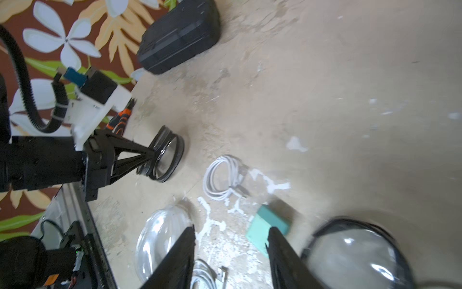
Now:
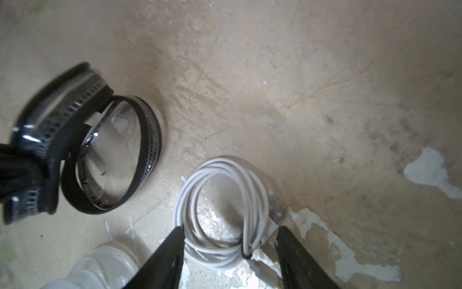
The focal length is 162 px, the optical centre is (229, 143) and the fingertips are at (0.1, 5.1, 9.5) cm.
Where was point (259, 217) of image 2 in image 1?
[234, 171]
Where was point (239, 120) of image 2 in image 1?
[228, 140]
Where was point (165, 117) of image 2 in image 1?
[200, 145]
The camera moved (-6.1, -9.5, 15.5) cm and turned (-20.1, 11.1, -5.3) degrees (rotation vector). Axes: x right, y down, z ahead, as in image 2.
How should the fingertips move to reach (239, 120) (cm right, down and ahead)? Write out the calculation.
In image 1: (228, 140)
Lens distortion: small
Corrected for the turn = (228, 140) rotated by (20.1, -11.1, 5.3) degrees = (198, 78)
Disparity in y = 78 - 120 = -42 px
Pixels from centre = 78 - 143 = -65 px
Depth = (focal length * move down - pixels from centre * move ahead) / disparity = (162 * (-9.5) - (-65) * 15.5) / (-42) = (-1539 - (-1007.5)) / (-42) = -531.5 / (-42) = 12.7 cm
Right of the camera = (x - centre x) * depth / focal length = (239 - 229) * 12.7 / 162 = 0.8 cm
Down from the camera = (y - centre y) * depth / focal length = (120 - 143) * 12.7 / 162 = -1.8 cm
From the fingertips = (right, down, depth) - fingertips = (0.8, -1.8, 12.7) - (0.1, 5.1, 9.5) = (0.7, -6.9, 3.2) cm
Would the fingertips close on that exact spot? no
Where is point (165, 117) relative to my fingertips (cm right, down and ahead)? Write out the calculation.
In image 1: (200, 145)
Lens distortion: small
Corrected for the turn = (200, 145) rotated by (20.1, -11.1, 5.3) degrees = (165, 79)
Disparity in y = 79 - 117 = -38 px
Pixels from centre = 79 - 143 = -64 px
Depth = (focal length * move down - pixels from centre * move ahead) / disparity = (162 * (-9.5) - (-64) * 15.5) / (-38) = (-1539 - (-992)) / (-38) = -547 / (-38) = 14.4 cm
Right of the camera = (x - centre x) * depth / focal length = (165 - 229) * 14.4 / 162 = -5.7 cm
Down from the camera = (y - centre y) * depth / focal length = (117 - 143) * 14.4 / 162 = -2.3 cm
From the fingertips = (right, down, depth) - fingertips = (-5.7, -2.3, 14.4) - (0.1, 5.1, 9.5) = (-5.8, -7.4, 4.9) cm
Would the fingertips close on that exact spot? no
